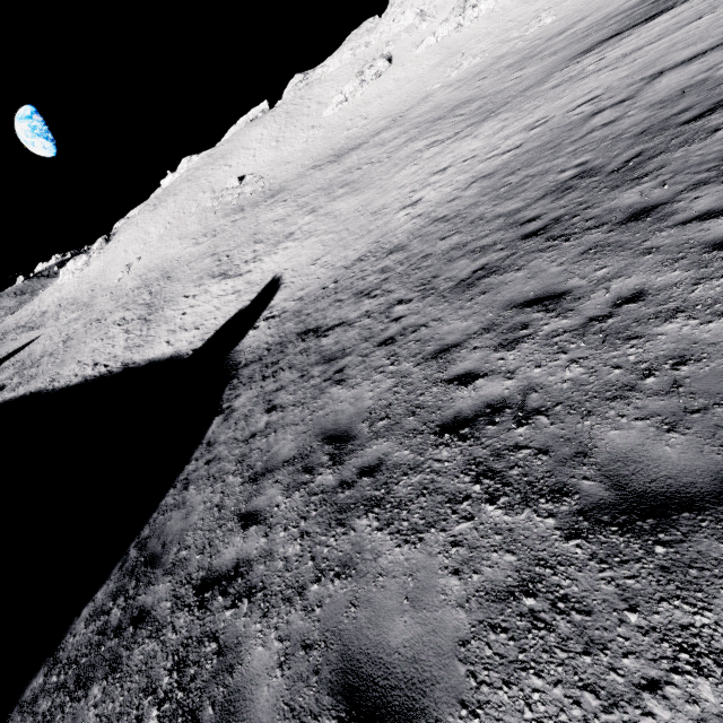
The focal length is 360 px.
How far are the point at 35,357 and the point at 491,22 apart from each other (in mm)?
70575

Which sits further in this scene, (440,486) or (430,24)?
(430,24)

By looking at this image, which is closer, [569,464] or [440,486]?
[569,464]

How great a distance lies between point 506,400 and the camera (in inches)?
184

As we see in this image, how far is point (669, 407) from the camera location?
3.33m

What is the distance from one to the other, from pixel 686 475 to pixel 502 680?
2047mm

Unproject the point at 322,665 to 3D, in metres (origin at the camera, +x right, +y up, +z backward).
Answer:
(-0.35, -2.70, -3.21)

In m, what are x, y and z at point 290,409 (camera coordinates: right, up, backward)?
(-1.75, -1.19, -8.96)

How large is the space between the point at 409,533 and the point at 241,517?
3.51 metres

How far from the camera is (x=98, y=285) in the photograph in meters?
58.1

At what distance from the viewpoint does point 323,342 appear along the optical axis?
39.4 feet

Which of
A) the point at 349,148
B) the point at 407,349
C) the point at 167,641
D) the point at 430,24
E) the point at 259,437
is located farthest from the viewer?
the point at 430,24

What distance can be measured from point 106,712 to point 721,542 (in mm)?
6359

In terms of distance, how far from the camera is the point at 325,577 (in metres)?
4.00

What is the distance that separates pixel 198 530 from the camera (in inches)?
262

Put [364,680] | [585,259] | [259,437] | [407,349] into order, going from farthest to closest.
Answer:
1. [259,437]
2. [407,349]
3. [585,259]
4. [364,680]

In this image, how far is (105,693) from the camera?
14.8ft

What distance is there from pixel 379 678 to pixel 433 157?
27371mm

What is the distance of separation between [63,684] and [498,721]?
6.29 meters

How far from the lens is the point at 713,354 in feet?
11.5

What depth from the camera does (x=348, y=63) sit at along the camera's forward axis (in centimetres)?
6309

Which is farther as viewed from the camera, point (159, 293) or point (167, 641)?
point (159, 293)

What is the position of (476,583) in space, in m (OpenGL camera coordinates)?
(0.96, -1.86, -3.03)
